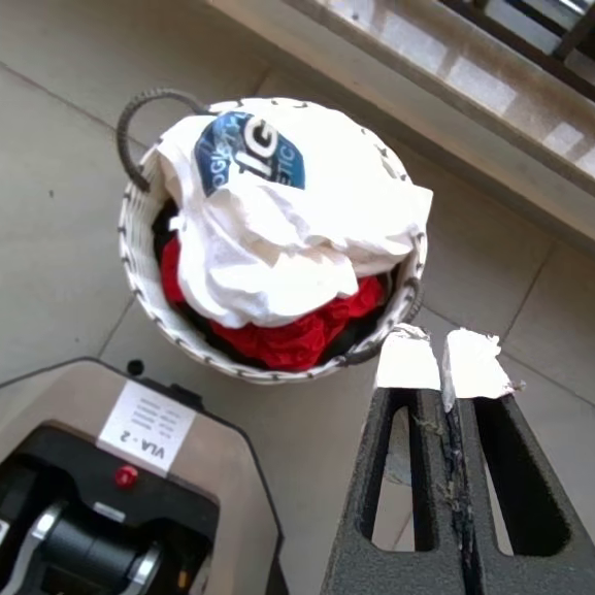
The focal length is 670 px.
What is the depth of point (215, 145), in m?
0.80
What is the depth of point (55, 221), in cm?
119.0
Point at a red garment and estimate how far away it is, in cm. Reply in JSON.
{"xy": [288, 346], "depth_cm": 84.9}
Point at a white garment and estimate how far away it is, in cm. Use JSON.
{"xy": [283, 243], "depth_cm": 76.8}
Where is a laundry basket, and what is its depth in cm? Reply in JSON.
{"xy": [145, 197], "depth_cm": 87.6}
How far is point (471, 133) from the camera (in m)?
1.09
